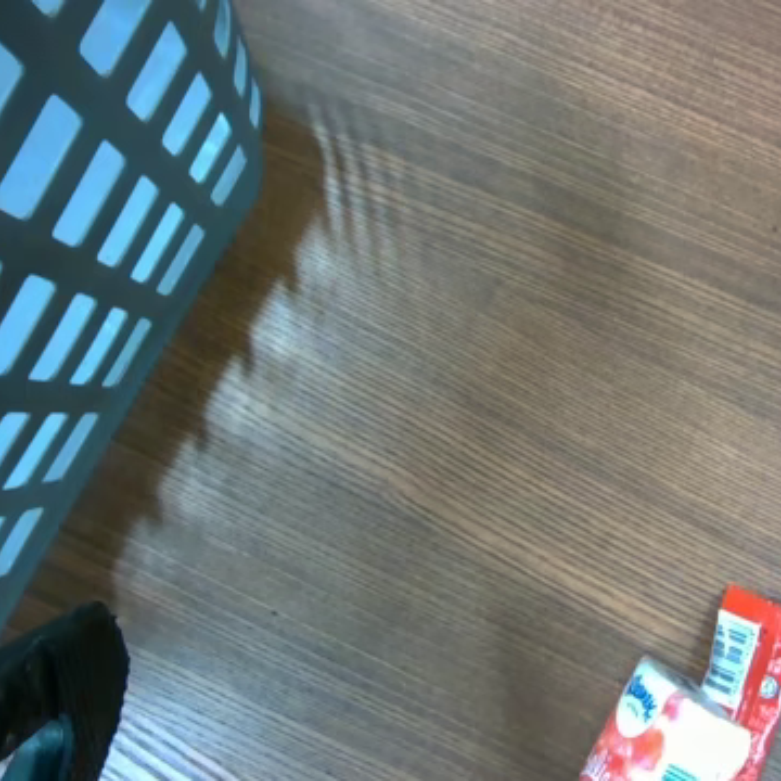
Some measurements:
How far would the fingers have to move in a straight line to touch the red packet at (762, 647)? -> 22.1 centimetres
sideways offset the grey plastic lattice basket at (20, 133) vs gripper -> 9.0 centimetres left
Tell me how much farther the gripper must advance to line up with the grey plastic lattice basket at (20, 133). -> 7.7 centimetres
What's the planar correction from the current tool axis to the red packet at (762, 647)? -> 11.2 centimetres right, 13.8 centimetres down
